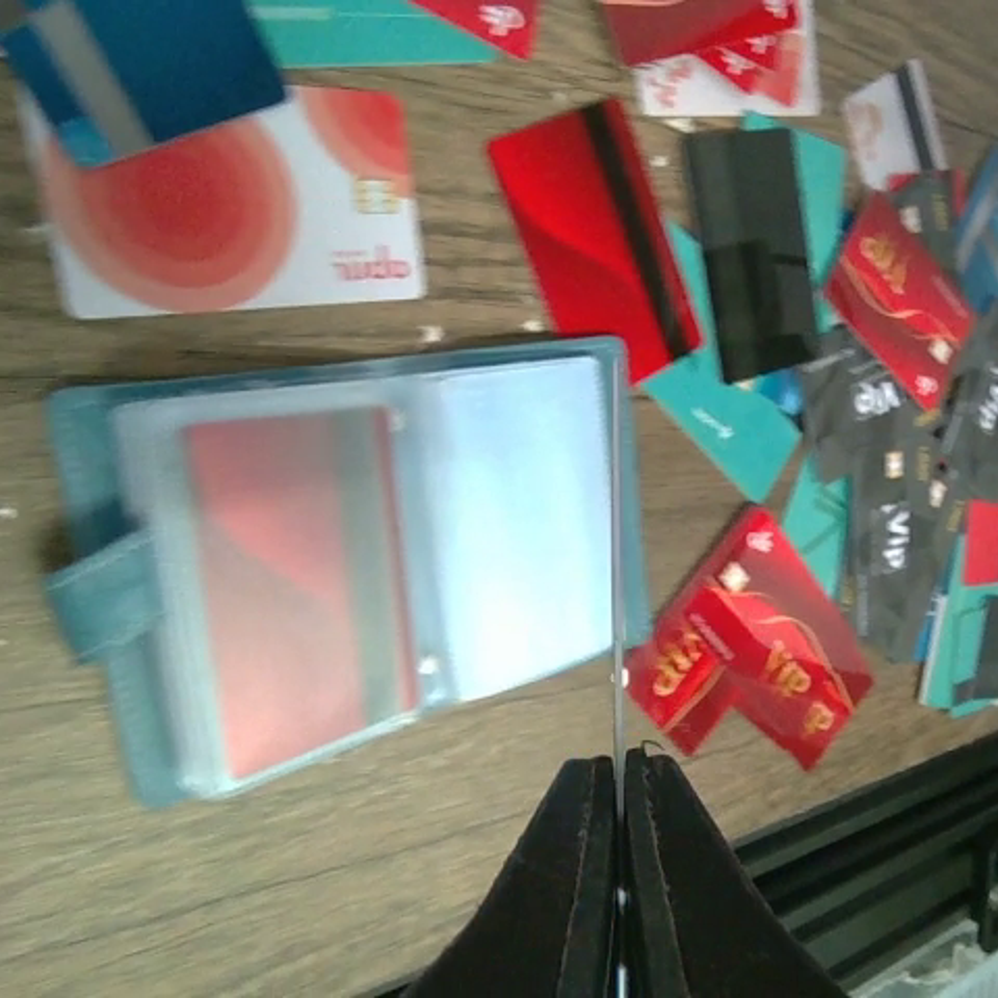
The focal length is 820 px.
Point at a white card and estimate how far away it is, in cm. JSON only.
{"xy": [285, 206], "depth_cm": 20.5}
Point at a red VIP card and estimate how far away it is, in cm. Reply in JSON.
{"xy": [890, 292], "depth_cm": 33.6}
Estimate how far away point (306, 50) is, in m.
0.203
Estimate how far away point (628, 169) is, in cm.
26.2
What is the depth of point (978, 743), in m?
0.436
